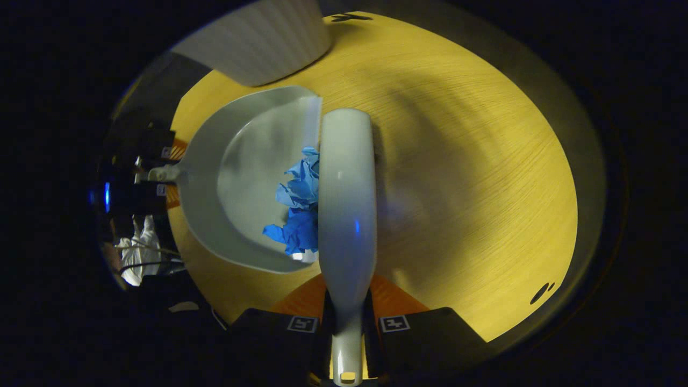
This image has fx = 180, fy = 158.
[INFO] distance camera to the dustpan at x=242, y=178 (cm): 16.3
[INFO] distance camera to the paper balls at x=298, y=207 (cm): 10.6
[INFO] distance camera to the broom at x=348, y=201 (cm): 9.1
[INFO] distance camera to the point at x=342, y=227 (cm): 8.9
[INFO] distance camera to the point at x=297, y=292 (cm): 9.3
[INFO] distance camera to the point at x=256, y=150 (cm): 16.0
